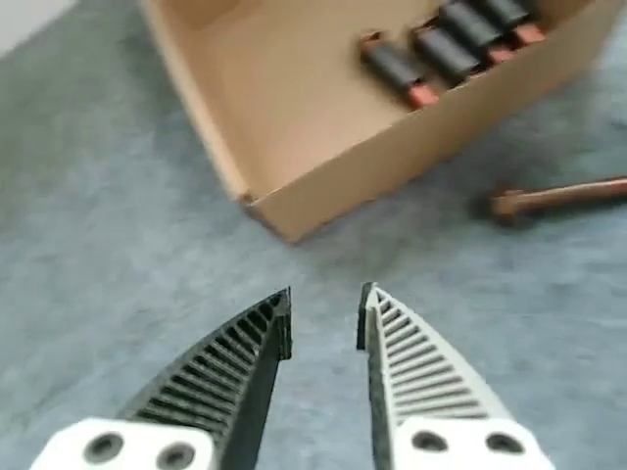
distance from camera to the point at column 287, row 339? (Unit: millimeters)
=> About 120 mm
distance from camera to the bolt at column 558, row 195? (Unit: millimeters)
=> About 202 mm
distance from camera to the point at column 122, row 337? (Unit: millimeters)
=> About 255 mm
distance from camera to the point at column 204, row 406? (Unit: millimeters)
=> About 85 mm
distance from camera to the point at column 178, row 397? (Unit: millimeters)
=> About 86 mm
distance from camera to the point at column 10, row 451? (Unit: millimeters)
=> About 253 mm
